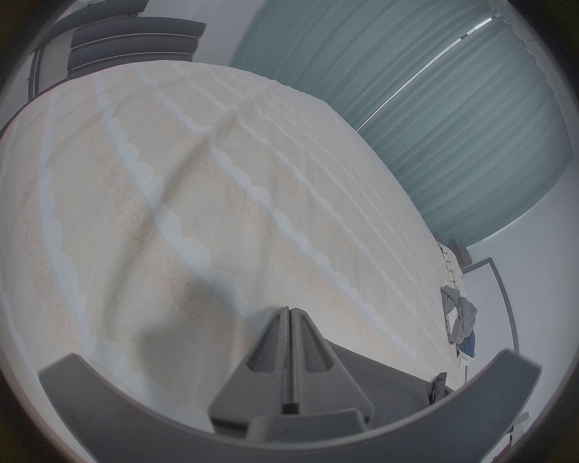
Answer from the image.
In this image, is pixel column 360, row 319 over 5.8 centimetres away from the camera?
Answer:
Yes
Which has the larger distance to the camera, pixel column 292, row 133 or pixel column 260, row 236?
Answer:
Pixel column 292, row 133
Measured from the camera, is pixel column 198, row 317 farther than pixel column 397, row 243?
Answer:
No
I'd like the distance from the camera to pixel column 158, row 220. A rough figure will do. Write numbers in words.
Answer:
Eight centimetres
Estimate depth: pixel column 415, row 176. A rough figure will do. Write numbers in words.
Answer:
One hundred sixteen centimetres
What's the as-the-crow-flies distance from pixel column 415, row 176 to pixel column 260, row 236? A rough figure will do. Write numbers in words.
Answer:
One hundred sixty-seven centimetres
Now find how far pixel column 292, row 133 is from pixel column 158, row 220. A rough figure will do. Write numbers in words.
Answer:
Twenty-six centimetres
